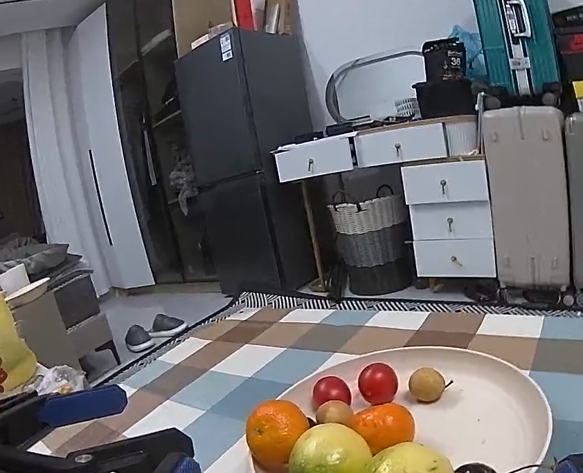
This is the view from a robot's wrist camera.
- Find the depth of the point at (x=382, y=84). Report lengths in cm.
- Close to 269 centimeters.
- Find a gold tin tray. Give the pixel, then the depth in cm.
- I can't answer that: there isn't a gold tin tray in the photo.
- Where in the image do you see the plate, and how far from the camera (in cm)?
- (x=495, y=410), 27 centimeters
